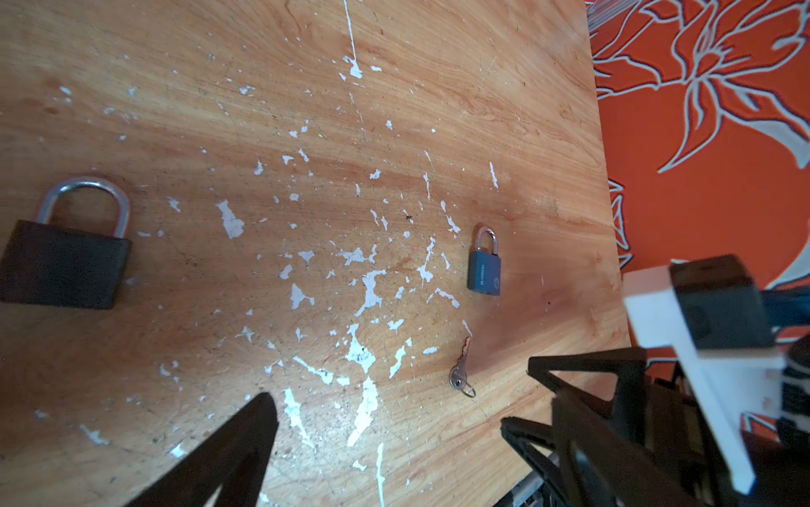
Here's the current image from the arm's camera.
Does a 4.7 in forward stroke of the gripper carry the fingertips past the small dark padlock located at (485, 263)? no
Is the straight-line separation between the key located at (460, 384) and the gripper's fingertips more than 20 in? no
From the gripper, is the small dark padlock toward the left or right edge of the image? right
Determine whether the key is down or up from the small dark padlock in the image. down
